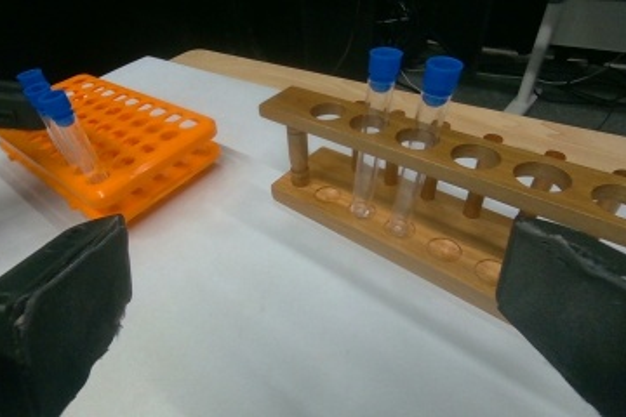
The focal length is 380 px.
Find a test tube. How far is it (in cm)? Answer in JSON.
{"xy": [386, 56], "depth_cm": 19.1}
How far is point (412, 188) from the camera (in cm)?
22.2
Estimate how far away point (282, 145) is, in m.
0.371
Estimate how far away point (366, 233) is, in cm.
25.2
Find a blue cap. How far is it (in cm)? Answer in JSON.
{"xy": [444, 66], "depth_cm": 17.6}
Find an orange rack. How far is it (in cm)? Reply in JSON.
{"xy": [155, 146], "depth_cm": 30.8}
